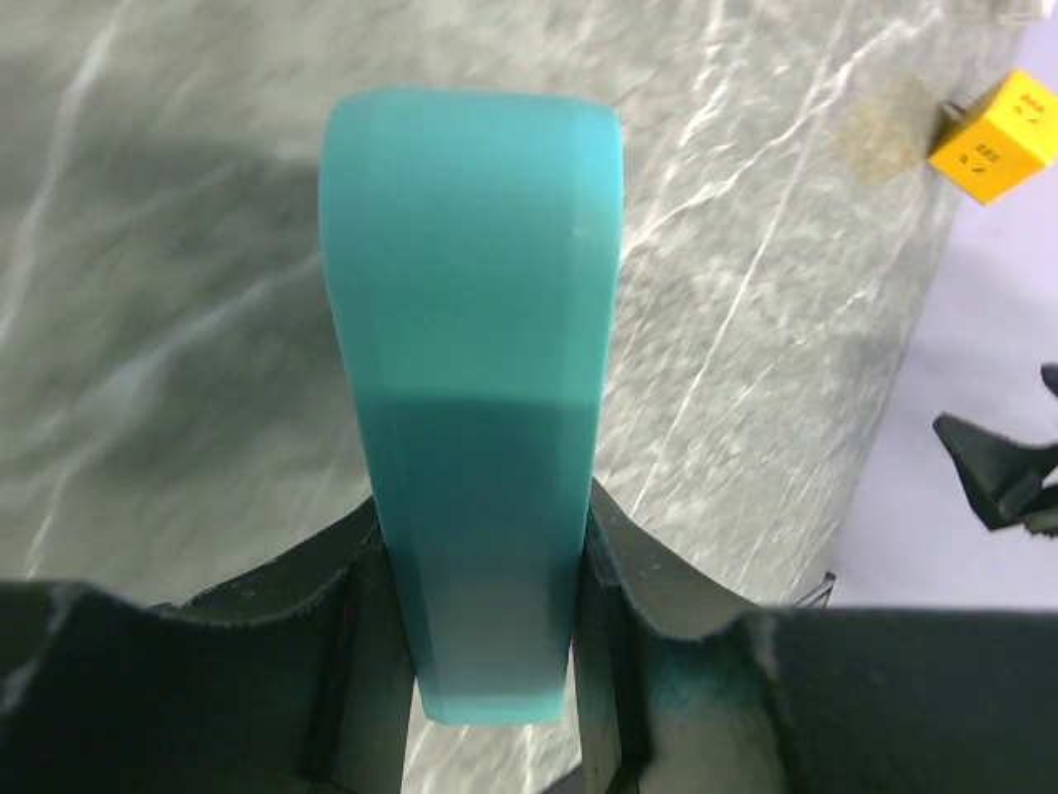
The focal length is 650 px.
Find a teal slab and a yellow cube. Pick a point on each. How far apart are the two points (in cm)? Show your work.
Teal slab: at (471, 205), depth ≈ 6.4 cm
Yellow cube: at (1004, 139), depth ≈ 45.2 cm
Gap across the image ≈ 38.1 cm
Depth gap = 45.2 - 6.4 = 38.8 cm
Distance = √(gap across the image² + depth gap²) = √(38.1² + 38.8²) = 54.4 cm
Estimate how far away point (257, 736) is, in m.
0.06
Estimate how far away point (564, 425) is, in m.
0.08
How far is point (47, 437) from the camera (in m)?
0.14
